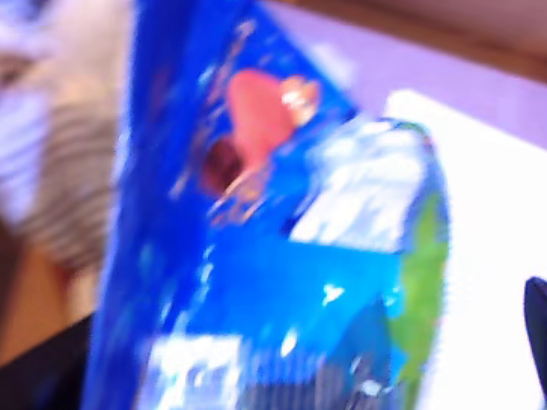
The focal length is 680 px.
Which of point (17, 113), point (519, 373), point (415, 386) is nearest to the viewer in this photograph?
point (17, 113)

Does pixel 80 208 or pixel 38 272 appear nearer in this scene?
pixel 80 208

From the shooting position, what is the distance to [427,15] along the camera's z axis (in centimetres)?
21.7

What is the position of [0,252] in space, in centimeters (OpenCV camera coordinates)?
(-7.5, 1.3, 19.4)

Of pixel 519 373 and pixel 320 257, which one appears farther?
pixel 519 373

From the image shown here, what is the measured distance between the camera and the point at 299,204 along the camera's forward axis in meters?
0.151

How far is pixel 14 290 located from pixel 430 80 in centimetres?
14.2

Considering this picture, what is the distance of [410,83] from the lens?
222mm

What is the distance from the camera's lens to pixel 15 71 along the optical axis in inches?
5.19

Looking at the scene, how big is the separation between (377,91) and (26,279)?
0.119 meters

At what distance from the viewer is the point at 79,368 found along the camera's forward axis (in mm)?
104

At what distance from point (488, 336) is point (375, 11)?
0.370 ft

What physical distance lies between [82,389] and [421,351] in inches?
3.81

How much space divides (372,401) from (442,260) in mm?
42

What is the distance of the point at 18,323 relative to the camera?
0.639 ft

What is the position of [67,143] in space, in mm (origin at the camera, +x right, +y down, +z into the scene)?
(-40, -12, 134)

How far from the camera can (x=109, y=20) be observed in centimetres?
13.4

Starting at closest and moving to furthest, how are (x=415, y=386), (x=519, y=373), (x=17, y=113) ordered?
(x=17, y=113)
(x=415, y=386)
(x=519, y=373)

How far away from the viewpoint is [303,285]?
0.500ft

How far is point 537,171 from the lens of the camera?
229 millimetres

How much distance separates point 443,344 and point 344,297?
74mm

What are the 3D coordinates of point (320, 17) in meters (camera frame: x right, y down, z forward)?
(0.015, -0.061, 0.217)

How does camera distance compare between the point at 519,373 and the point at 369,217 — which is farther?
the point at 519,373
